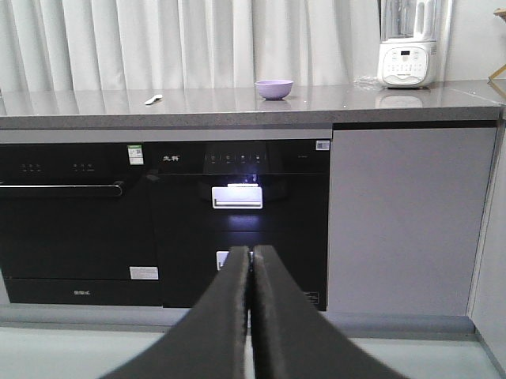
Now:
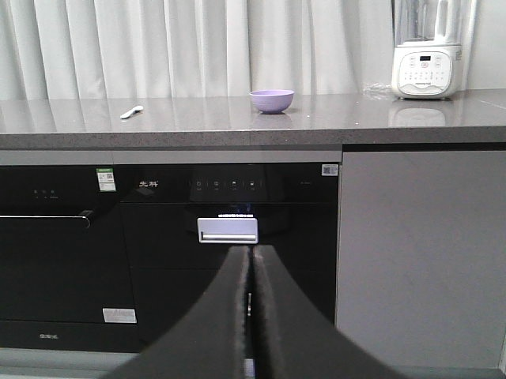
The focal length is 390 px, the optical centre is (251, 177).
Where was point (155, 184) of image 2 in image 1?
[176, 158]
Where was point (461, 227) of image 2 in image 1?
[431, 193]
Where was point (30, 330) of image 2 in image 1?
[65, 287]
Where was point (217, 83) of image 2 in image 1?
[224, 76]
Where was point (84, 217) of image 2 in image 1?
[117, 186]
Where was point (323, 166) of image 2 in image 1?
[317, 142]
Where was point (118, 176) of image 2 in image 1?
[146, 151]
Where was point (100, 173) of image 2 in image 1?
[130, 149]
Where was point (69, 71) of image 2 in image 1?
[93, 65]
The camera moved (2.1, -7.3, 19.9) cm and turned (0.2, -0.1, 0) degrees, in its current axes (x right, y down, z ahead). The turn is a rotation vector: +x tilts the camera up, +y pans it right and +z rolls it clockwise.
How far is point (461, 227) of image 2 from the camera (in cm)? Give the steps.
In image 1: (431, 193)
Lens distortion: small
With the camera's turn undone = (431, 193) rotated by (-0.2, 0.1, 0) degrees = (432, 194)
Parallax in y = 194 - 227 = -33 px
Pixels from centre = 194 - 177 = 17 px
Depth = (focal length · move down - pixels from centre · move ahead) / parallax = (390 · (-7.3) - 17 · 19.9) / (-33) = (-2847 - 338.3) / (-33) = -3185.3 / (-33) = 96.5 cm
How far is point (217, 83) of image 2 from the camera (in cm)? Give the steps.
In image 1: (224, 76)
Lens distortion: small
With the camera's turn undone = (224, 76) rotated by (-0.2, 0.1, 0) degrees = (225, 77)
Parallax in x = 225 - 217 = 8 px, too small to triangulate
Depth by eye ≈ 154.6 cm
